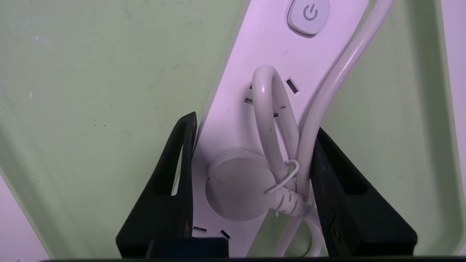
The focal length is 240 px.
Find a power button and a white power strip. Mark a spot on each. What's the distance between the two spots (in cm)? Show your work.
Power button: at (309, 11), depth ≈ 10.2 cm
White power strip: at (301, 55), depth ≈ 10.9 cm
Gap in the image plane ≈ 1.7 cm
Depth gap = 10.9 − 10.2 = 0.7 cm
Distance = √(gap in the image plane² + depth gap²) = √(1.7² + 0.7²) = 1.8 cm
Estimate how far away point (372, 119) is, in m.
0.14
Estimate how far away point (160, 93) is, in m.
0.14
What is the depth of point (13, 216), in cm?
17.0
